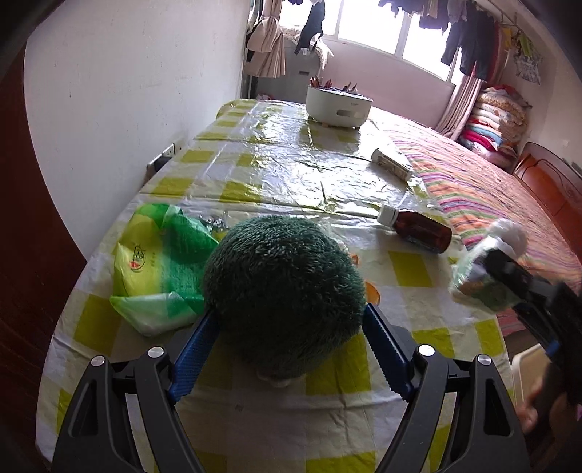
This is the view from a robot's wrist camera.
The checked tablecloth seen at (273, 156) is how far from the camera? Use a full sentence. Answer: The checked tablecloth seen at (273, 156) has a depth from the camera of 409 mm.
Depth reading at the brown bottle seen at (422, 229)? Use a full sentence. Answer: The camera is separated from the brown bottle seen at (422, 229) by 270 mm.
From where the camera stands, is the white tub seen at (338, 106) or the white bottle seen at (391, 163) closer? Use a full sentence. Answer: Comparing the white tub seen at (338, 106) with the white bottle seen at (391, 163), the nearer to the camera is the white bottle.
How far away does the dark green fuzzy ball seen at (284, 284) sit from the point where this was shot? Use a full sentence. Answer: From the lens, the dark green fuzzy ball seen at (284, 284) is about 101 mm away.
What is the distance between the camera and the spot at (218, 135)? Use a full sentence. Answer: Relative to the camera, the spot at (218, 135) sits at a depth of 458 mm.
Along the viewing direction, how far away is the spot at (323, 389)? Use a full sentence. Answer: From the viewpoint of this photo, the spot at (323, 389) is 150 mm away.
